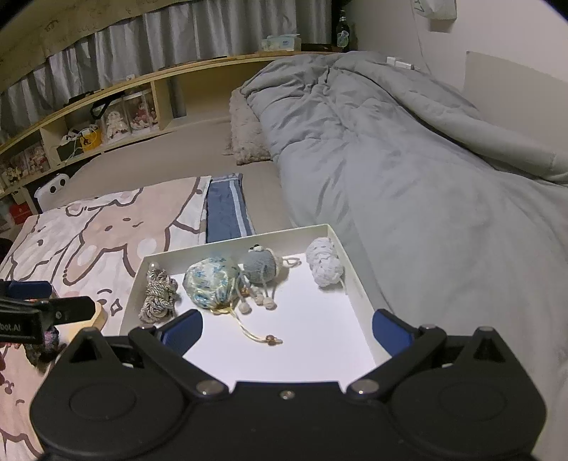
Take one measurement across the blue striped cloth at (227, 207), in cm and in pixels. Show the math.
Physical span ≈ 9.0 cm
Endpoints: (206, 211), (245, 204)
Apparent span = √((245 − 206)² + (211 − 204)²) = 40 px
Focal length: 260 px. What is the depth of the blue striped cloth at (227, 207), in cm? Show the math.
Depth = focal length × physical span ÷ apparent span = 260 × 9.0 ÷ 40 = 58.5 cm
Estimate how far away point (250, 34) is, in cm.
106.4
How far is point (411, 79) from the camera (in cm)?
60.6
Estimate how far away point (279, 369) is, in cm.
29.1
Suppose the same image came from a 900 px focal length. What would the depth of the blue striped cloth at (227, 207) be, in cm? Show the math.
Depth = focal length × physical span ÷ apparent span = 900 × 9.0 ÷ 40 = 202.5 cm
